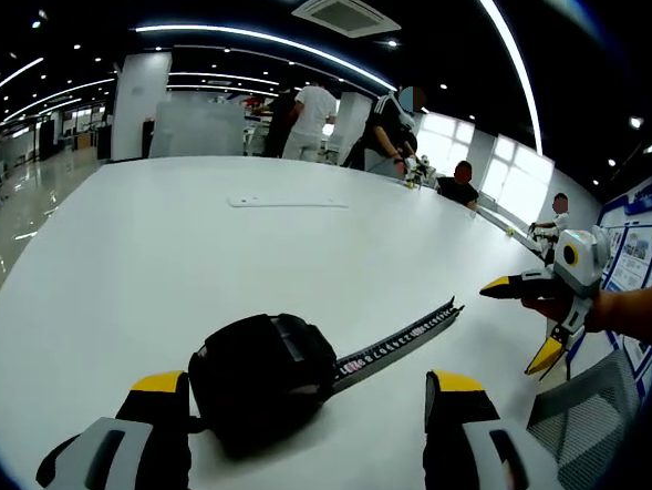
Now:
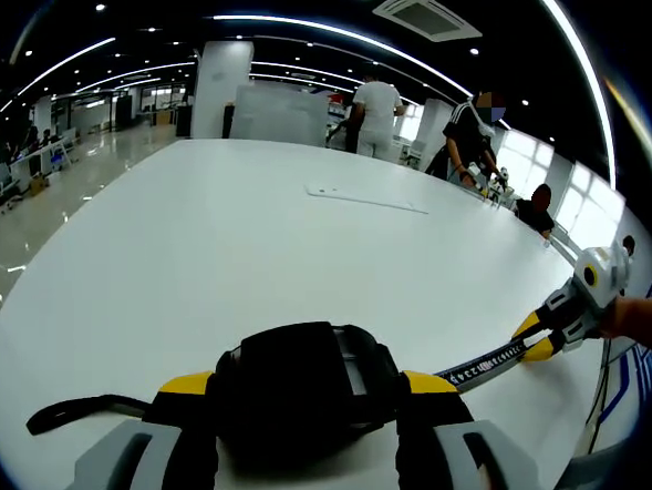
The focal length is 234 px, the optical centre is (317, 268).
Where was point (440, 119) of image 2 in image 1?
[357, 111]
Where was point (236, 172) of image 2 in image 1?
[162, 193]
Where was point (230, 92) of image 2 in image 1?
[149, 107]
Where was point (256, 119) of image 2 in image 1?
[175, 133]
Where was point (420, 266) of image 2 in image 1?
[343, 256]
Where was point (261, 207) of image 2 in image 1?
[191, 225]
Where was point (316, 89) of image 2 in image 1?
[231, 94]
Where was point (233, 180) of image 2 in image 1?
[160, 201]
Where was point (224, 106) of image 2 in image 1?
[142, 123]
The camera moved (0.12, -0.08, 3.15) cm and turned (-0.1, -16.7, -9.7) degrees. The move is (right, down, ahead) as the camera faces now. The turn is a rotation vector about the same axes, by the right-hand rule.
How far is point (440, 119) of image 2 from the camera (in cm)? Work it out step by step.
Match in image 1: (357, 111)
Lens distortion: too large to triangulate
Estimated depth ≈ 445.7 cm
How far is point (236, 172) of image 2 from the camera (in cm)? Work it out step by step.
Match in image 1: (162, 193)
Lens distortion: too large to triangulate
Estimated depth ≈ 48.2 cm
